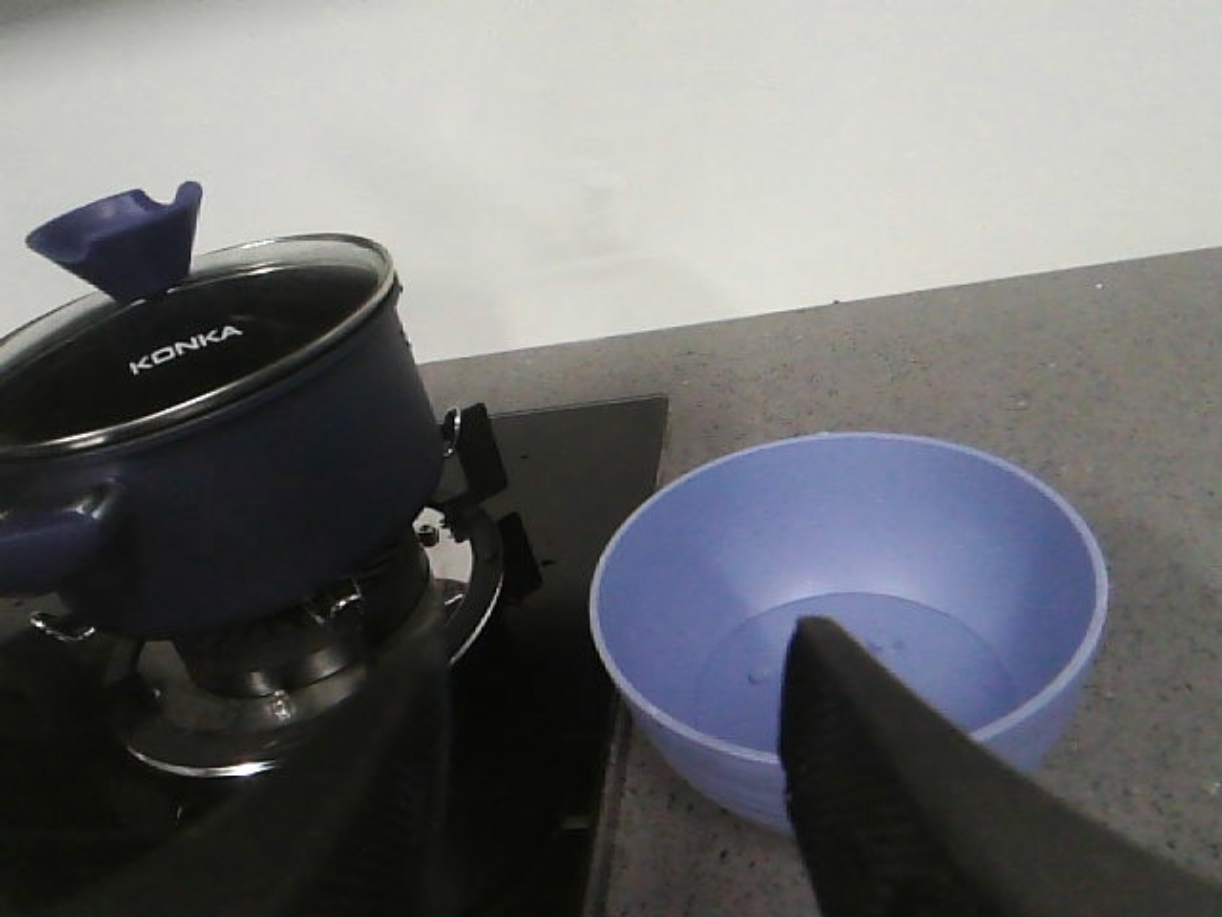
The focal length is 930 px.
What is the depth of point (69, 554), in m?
0.277
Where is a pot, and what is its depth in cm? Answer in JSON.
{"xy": [222, 438], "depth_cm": 30.1}
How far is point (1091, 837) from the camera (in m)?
0.069
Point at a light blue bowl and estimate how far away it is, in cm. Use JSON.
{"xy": [951, 562], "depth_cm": 33.8}
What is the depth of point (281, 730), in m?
0.364
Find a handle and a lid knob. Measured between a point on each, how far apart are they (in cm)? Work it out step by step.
Handle: pixel (48, 543), depth ~ 26.9 cm
Lid knob: pixel (125, 243), depth ~ 34.2 cm
Offset in the image plane ~ 10.2 cm
Depth offset = 34.2 - 26.9 = 7.3 cm
Distance = sqrt(offset in the image plane**2 + depth offset**2) = sqrt(10.2**2 + 7.3**2) = 12.5 cm
